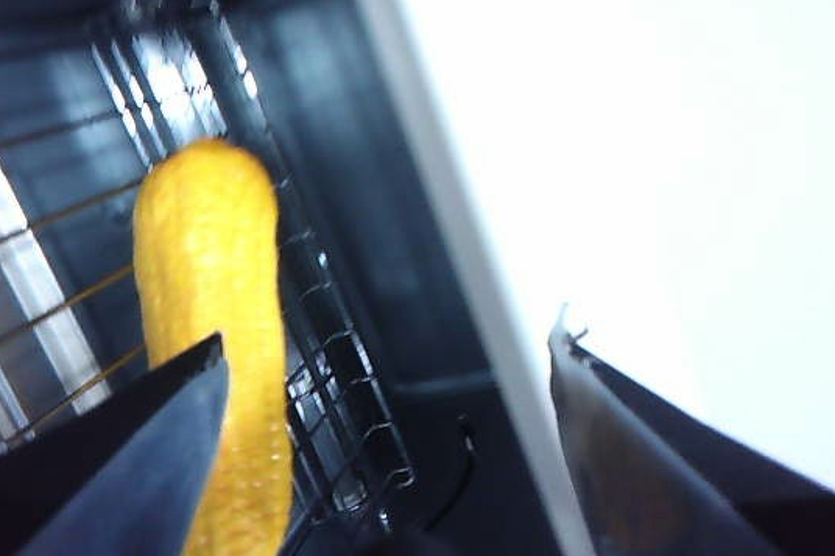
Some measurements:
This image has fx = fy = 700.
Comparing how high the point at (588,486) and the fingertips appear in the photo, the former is lower.
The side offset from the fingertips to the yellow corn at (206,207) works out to 5.5 cm to the left.
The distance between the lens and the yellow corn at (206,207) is 20.6 cm.
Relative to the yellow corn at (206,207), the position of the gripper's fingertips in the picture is lower.
